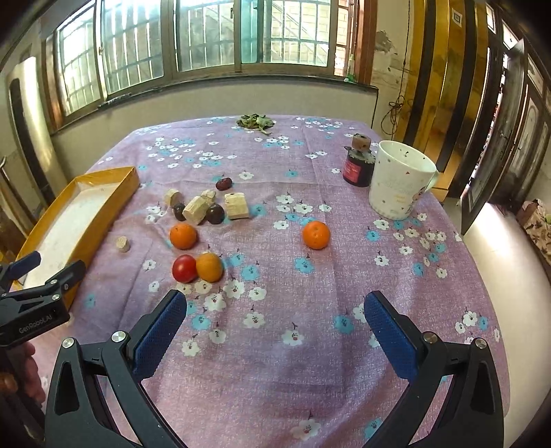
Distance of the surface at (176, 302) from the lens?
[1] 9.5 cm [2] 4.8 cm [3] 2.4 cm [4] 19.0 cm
1

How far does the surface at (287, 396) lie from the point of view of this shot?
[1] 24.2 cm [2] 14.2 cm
2

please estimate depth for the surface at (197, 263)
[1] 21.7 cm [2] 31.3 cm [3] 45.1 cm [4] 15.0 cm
1

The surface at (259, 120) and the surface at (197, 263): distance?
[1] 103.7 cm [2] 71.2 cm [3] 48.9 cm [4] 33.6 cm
3

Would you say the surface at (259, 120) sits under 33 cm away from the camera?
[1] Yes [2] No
2

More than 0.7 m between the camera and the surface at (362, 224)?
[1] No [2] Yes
1

